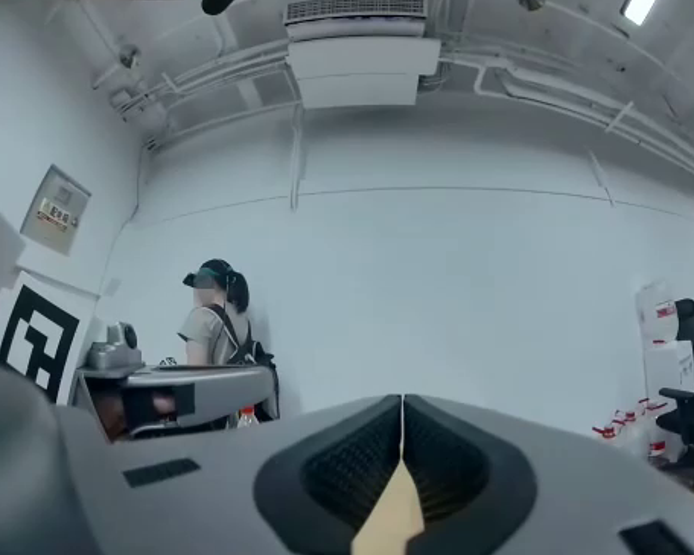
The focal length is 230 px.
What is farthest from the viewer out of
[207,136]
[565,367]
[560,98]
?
[207,136]

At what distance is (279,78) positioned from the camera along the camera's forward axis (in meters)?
1.690

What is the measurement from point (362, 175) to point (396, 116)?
74.7 centimetres

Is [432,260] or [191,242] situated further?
[191,242]

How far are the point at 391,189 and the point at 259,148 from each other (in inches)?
45.79

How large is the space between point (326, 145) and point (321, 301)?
4.023 ft

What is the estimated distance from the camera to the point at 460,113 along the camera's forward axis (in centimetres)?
162.6

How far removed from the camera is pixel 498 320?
1.087 metres

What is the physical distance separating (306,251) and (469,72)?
6.750 ft

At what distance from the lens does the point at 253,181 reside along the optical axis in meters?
1.657

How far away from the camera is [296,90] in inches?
65.57

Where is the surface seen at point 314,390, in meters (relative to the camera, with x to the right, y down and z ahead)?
(-0.189, 0.591, 1.170)

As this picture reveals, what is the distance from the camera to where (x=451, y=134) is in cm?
155.3

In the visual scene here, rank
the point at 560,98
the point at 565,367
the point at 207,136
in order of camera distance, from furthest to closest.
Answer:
the point at 207,136
the point at 560,98
the point at 565,367

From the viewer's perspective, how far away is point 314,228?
4.771 ft

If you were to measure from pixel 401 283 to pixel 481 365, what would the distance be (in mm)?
636

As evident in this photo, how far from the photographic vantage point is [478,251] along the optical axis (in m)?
1.226

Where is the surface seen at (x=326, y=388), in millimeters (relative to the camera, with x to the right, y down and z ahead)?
(-123, 579, 1161)

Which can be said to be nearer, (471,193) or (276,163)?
(471,193)

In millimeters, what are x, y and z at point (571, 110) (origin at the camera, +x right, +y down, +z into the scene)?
(1693, -1393, 1038)

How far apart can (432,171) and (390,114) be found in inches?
29.11

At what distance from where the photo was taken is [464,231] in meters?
1.280

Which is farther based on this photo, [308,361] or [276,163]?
[276,163]
